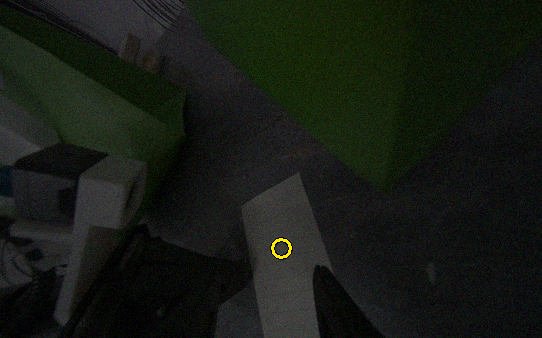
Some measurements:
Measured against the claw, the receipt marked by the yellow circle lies right.
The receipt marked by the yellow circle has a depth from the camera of 6 in.
